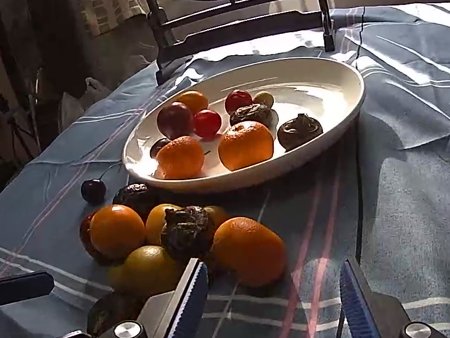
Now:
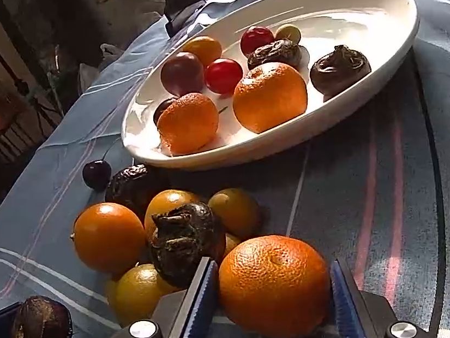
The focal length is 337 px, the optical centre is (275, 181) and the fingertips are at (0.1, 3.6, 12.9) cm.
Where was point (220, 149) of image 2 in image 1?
[203, 179]
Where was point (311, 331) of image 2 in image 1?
[265, 300]
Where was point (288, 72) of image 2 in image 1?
[261, 129]
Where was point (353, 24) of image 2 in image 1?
[314, 97]
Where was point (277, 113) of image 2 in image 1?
[250, 158]
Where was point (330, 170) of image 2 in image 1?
[286, 201]
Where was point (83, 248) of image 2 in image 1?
[96, 235]
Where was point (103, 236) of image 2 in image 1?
[115, 227]
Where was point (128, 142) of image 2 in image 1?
[130, 167]
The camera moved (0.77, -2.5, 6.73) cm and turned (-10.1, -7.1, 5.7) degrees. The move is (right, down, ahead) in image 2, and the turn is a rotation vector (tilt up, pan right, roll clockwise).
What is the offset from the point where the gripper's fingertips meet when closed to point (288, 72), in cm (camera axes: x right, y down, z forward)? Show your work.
Match in image 1: (261, 129)
Lens distortion: small
With the camera's turn undone = (261, 129) rotated by (10.1, 7.1, -5.7) degrees = (295, 65)
Disparity in x = 295 - 288 = 7 px, too small to triangulate
Depth by eye ≈ 18.4 cm
Right of the camera ≈ 0.7 cm
Down from the camera ≈ -6.2 cm
Offset = (right, down, depth) - fingertips = (0.7, -6.2, 18.4) - (0.1, 3.6, 12.9) = (0.6, -9.8, 5.5) cm
Is that point where the fingertips would close? no
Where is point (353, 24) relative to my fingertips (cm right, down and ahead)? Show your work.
Match in image 1: (314, 97)
Lens distortion: too large to triangulate
Depth by eye ≈ 26.4 cm
Right of the camera ≈ 6.7 cm
Down from the camera ≈ -13.7 cm
Offset = (right, down, depth) - fingertips = (6.7, -13.7, 26.4) - (0.1, 3.6, 12.9) = (6.6, -17.3, 13.5) cm
Is that point where the fingertips would close? no
